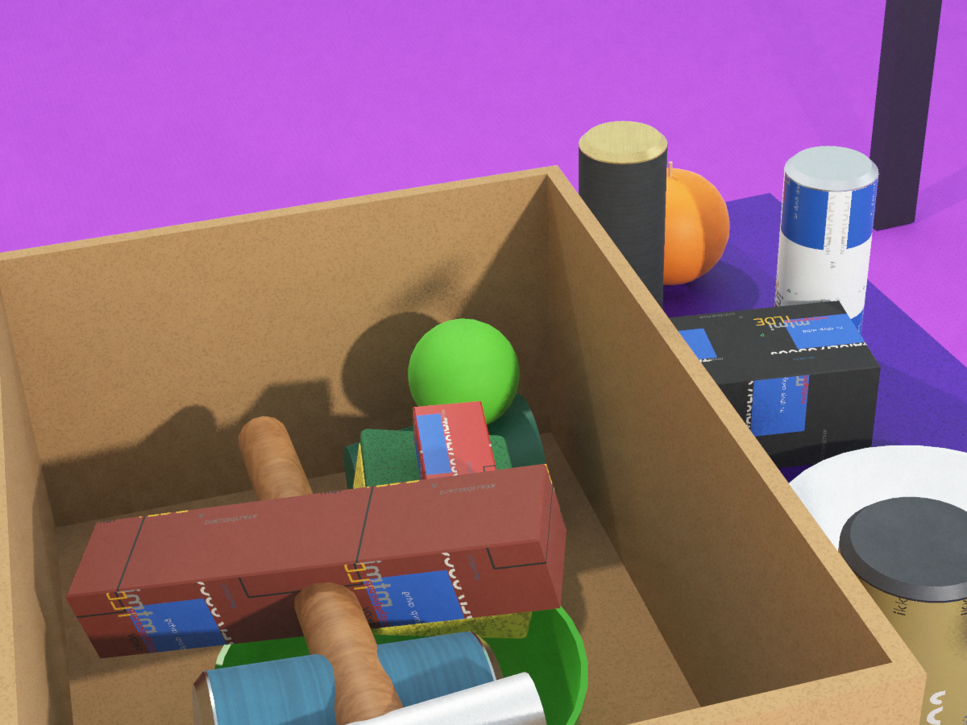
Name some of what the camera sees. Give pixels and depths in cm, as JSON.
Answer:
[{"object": "ball", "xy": [464, 367], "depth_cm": 79.7}, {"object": "box", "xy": [321, 540], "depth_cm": 64.9}]

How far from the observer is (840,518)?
85.5 centimetres

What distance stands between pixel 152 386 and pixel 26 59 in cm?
253.6

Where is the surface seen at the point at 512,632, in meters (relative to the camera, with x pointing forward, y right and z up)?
(0.708, 0.013, -0.118)

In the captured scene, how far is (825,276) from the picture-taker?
0.94m

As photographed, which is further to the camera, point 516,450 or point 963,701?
point 516,450

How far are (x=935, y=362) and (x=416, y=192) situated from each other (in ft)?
1.18

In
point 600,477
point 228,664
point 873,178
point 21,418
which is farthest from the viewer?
point 873,178

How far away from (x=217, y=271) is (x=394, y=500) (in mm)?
224

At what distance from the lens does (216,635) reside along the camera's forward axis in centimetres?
66.7

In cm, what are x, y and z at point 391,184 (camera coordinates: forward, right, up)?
(269.4, -15.3, 29.7)

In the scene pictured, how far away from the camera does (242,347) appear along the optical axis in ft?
2.81

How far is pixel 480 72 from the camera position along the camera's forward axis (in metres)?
3.07

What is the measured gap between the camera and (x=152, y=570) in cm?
66.0

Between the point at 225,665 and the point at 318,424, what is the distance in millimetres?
213

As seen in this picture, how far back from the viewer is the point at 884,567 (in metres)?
0.65

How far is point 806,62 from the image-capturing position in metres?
3.06

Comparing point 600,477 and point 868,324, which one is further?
point 868,324
